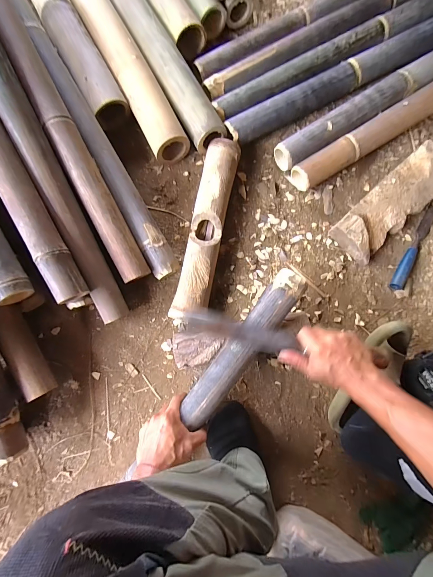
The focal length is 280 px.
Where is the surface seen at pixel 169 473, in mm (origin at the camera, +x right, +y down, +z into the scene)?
(-63, 257, 385)

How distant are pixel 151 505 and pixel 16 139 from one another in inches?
23.57

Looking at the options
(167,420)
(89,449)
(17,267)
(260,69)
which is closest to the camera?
(167,420)

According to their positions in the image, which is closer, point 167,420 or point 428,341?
point 167,420

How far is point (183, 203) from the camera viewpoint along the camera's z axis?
640 mm

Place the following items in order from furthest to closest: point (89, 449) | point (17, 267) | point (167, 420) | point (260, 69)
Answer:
point (260, 69)
point (89, 449)
point (17, 267)
point (167, 420)

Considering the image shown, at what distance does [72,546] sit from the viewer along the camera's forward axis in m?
0.195

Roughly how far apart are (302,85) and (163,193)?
397 mm

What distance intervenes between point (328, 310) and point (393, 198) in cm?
27.7

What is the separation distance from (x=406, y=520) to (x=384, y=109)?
2.809ft

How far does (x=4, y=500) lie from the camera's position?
1.813 feet

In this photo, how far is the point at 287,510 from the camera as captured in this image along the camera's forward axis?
51.1cm

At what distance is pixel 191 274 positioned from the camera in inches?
21.73

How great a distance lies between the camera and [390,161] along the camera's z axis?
641 mm

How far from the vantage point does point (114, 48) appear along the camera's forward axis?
612 millimetres

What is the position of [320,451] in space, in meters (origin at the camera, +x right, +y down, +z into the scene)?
(0.214, 0.334, 0.560)

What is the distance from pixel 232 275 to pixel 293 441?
1.207ft

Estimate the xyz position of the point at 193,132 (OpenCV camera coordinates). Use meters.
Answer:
(-0.049, -0.337, 0.600)

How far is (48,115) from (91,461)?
2.189 ft

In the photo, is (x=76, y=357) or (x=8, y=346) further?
(x=76, y=357)

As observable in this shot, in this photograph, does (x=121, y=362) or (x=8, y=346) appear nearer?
(x=8, y=346)

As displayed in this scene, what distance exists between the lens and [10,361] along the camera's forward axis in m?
0.502

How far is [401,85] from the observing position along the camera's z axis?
597 mm
